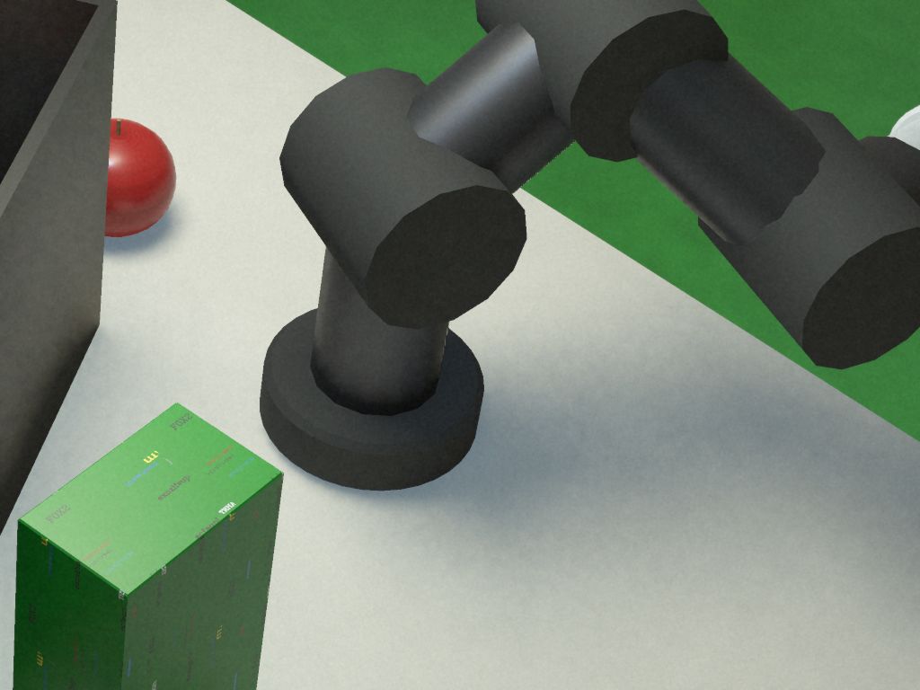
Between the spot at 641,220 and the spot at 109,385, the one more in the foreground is the spot at 109,385.
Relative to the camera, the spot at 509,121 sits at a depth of 1.26 m.
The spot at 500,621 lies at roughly 1.31 m from the camera.
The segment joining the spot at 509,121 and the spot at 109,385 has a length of 0.29 m.
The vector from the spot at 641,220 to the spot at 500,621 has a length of 1.59 m.
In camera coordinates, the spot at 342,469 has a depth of 1.35 m.
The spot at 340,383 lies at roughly 1.35 m from the camera.
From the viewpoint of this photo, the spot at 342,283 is 1.31 m away.
